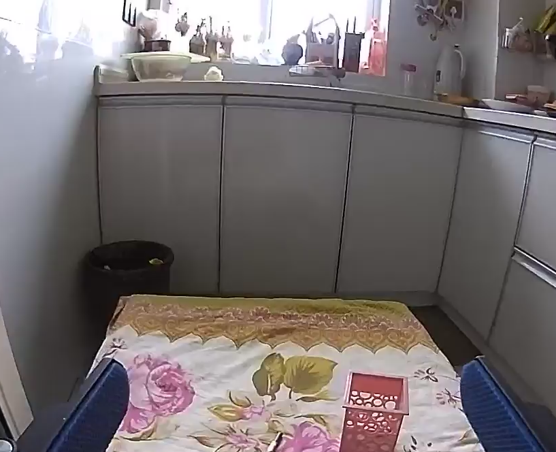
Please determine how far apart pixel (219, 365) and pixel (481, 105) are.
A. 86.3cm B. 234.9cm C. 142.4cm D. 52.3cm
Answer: C. 142.4cm
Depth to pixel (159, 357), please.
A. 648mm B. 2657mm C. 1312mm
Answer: A. 648mm
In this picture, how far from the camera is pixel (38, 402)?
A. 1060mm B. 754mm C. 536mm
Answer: B. 754mm
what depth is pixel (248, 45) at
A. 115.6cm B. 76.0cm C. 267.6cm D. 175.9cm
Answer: D. 175.9cm
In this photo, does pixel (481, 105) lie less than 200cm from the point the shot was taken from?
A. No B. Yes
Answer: B. Yes
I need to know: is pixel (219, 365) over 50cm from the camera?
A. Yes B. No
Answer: A. Yes
